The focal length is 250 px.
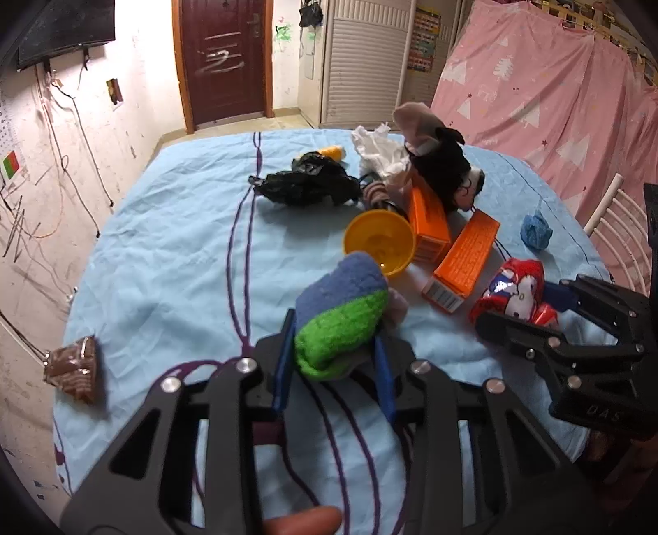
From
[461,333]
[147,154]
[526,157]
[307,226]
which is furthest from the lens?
[147,154]

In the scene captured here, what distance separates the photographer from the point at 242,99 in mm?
2014

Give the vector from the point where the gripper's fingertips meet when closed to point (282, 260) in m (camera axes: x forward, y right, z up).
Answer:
(0.027, -0.032, 0.035)

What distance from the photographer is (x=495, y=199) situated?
237 mm

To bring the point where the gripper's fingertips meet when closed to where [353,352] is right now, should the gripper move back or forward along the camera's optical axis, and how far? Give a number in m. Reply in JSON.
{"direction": "back", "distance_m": 0.032}

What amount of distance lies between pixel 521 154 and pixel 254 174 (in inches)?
60.54

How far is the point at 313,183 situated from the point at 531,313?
0.161m

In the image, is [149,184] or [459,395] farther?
[149,184]

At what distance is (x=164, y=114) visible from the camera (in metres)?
1.729

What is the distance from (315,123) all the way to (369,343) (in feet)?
7.493

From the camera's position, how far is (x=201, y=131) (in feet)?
6.656

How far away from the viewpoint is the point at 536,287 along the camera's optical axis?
113mm

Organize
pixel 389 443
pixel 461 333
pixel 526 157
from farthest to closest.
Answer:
pixel 526 157
pixel 461 333
pixel 389 443

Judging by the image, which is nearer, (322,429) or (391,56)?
(322,429)

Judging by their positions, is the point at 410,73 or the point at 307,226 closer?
the point at 307,226

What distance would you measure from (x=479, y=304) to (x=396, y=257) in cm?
5.6

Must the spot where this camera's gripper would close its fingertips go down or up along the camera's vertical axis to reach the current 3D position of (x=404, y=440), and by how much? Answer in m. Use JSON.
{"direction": "down", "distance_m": 0.048}

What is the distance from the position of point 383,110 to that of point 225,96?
1523 mm

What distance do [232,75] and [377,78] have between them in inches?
52.72

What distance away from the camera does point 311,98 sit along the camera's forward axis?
190.3cm

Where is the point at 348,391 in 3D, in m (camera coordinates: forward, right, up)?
(0.106, 0.007, -0.060)

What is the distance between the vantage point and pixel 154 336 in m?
0.109

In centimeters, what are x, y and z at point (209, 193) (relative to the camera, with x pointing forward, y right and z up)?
(19.7, -10.7, 5.8)

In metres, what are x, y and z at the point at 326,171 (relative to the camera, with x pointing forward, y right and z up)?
(0.169, -0.005, 0.062)

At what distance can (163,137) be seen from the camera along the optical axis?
1884 mm

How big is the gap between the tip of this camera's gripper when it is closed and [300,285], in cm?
3.2

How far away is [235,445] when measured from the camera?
0.150 feet
